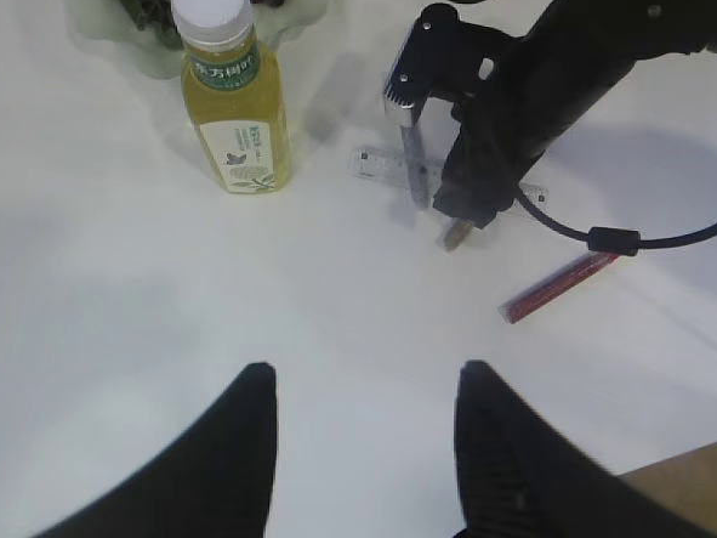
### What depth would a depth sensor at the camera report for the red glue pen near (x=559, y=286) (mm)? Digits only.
475

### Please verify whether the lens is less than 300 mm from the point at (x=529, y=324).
No

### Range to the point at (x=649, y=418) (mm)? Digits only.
466

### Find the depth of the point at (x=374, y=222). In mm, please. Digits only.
491

